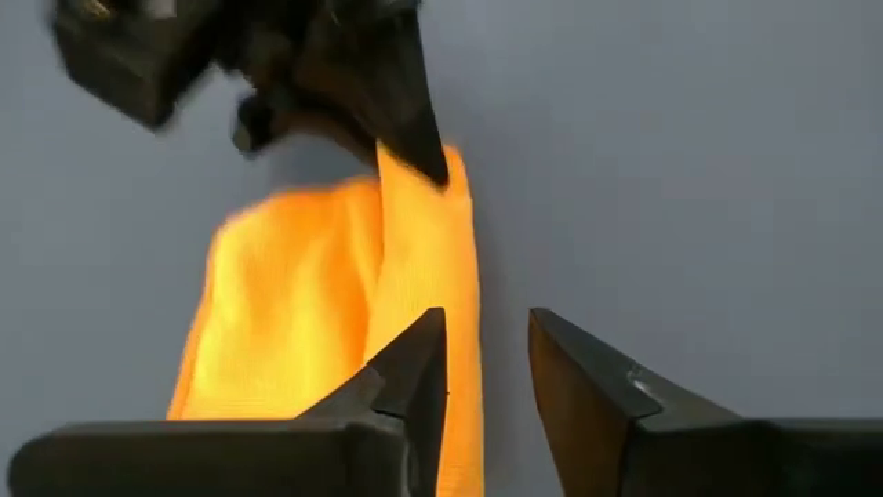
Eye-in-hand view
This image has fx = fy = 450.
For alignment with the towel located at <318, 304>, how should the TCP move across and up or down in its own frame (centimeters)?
Left 7.0 cm, down 3.8 cm

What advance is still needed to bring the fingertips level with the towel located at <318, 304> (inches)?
3.6 in

